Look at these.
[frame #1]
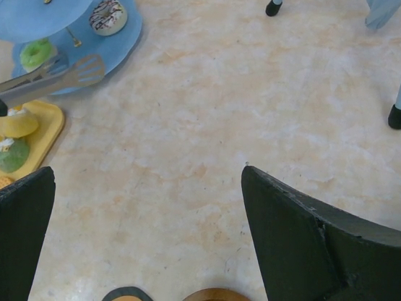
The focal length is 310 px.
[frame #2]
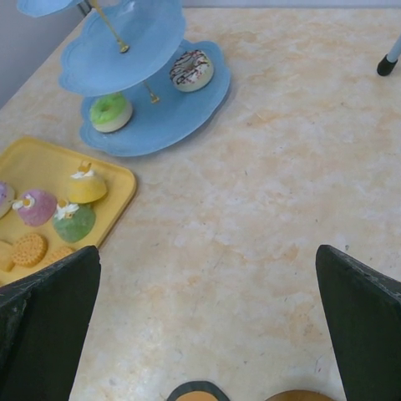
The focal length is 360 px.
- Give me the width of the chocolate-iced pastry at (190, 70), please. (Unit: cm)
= 6.7
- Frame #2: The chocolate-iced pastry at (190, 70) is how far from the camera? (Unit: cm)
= 54.5
